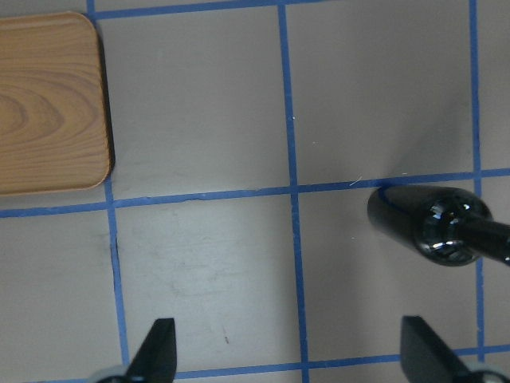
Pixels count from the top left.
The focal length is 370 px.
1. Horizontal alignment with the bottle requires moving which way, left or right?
right
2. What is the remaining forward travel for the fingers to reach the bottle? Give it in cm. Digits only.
16.0
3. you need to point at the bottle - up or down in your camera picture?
up
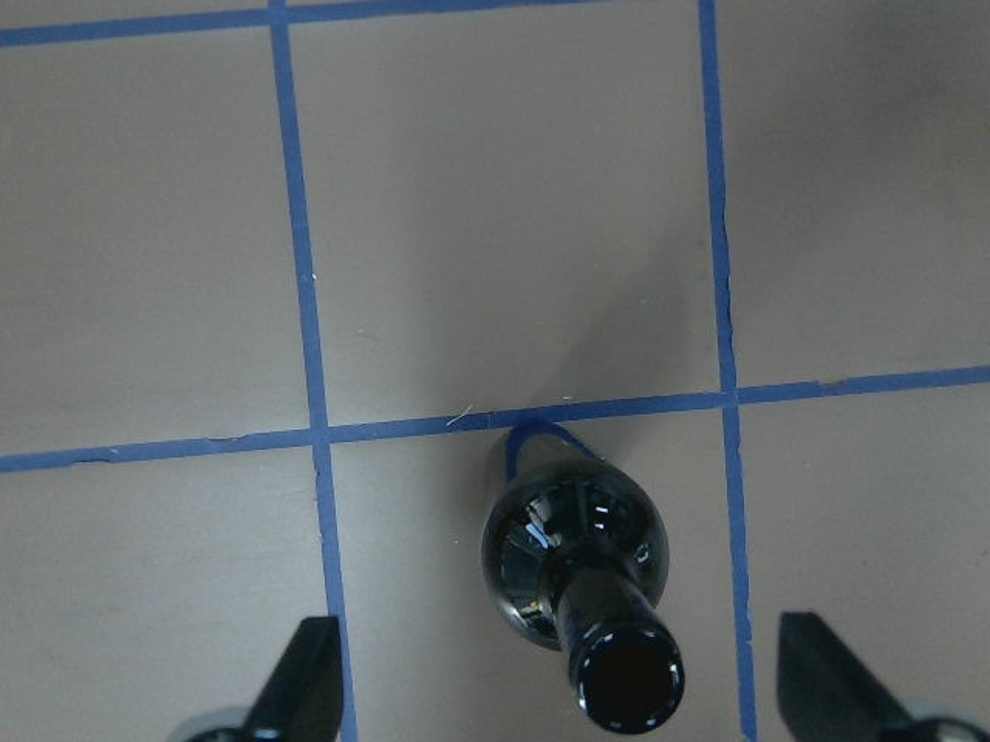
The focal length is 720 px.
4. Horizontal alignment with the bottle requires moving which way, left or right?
right
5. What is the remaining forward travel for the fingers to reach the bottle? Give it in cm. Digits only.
8.8
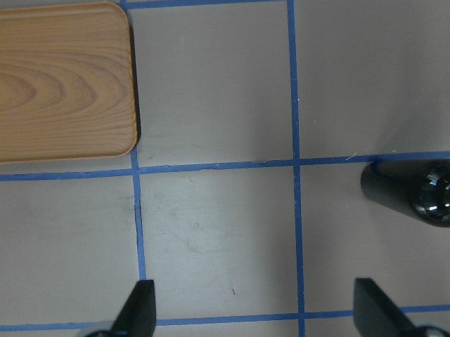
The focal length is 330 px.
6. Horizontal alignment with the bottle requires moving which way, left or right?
right
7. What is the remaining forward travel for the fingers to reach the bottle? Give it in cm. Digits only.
19.2
